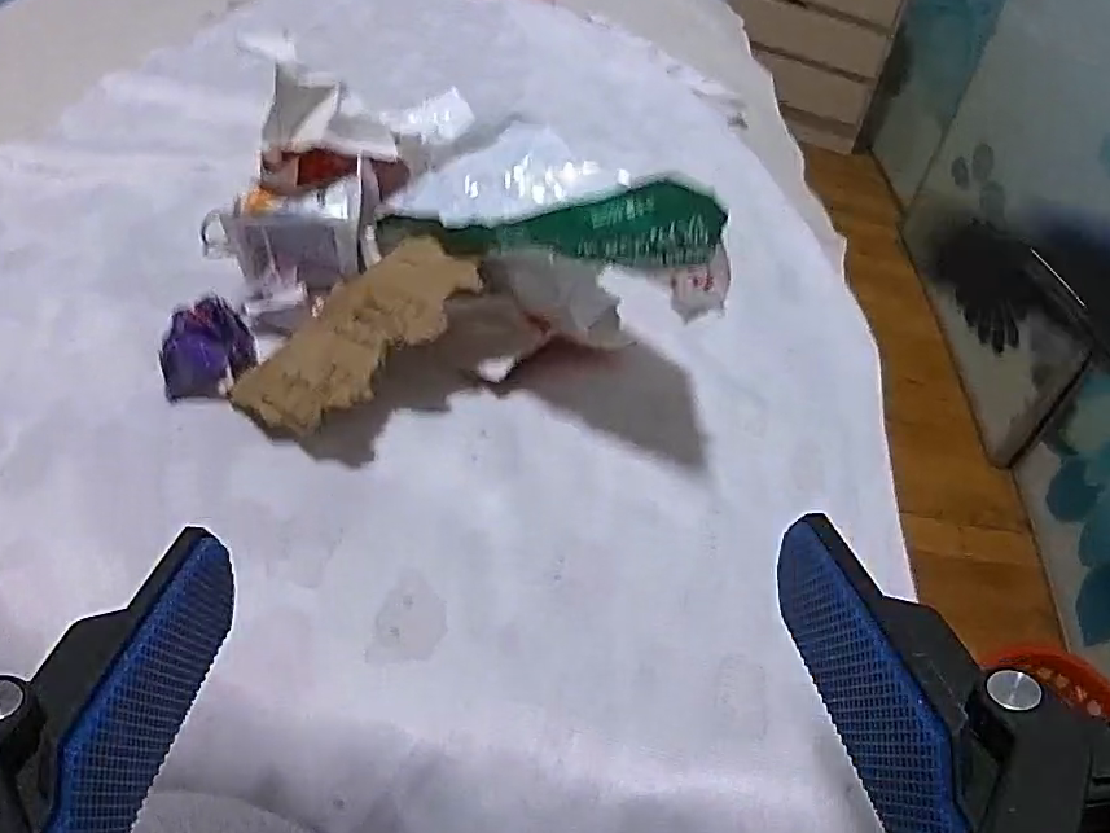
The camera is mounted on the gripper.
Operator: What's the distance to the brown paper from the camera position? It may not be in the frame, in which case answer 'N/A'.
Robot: 0.289 m.
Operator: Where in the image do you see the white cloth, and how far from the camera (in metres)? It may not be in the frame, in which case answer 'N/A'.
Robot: [567, 669], 0.231 m
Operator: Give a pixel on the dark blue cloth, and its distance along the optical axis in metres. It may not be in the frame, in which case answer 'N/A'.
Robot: N/A
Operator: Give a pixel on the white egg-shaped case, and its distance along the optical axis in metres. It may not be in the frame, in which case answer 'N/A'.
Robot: N/A
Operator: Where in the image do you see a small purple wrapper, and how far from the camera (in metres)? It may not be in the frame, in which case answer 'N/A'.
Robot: [207, 345], 0.307 m
